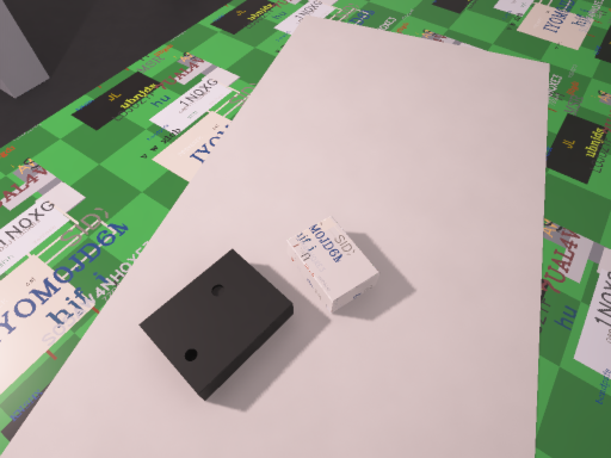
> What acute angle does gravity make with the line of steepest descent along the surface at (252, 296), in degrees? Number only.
90
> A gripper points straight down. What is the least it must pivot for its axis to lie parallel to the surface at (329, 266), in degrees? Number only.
90
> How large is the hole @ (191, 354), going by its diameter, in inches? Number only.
0.3
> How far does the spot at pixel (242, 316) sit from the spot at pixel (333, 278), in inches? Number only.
2.7
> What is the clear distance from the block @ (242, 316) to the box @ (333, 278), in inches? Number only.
0.9
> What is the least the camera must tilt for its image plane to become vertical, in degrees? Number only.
56
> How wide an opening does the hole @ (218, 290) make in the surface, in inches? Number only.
0.4
